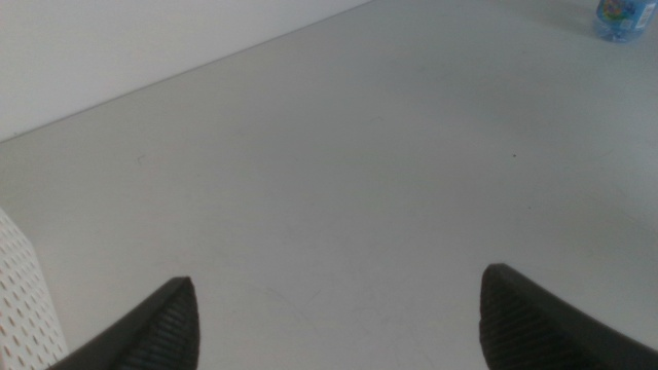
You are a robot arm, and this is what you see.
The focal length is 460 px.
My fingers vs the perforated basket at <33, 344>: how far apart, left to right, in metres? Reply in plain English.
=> The lateral offset of the perforated basket at <33, 344> from the gripper fingertips is 0.223 m left.
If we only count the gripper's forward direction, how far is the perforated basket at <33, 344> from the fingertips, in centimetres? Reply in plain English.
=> Along the gripper's pointing direction, the perforated basket at <33, 344> lies ahead of the fingertips by 18.1 cm.
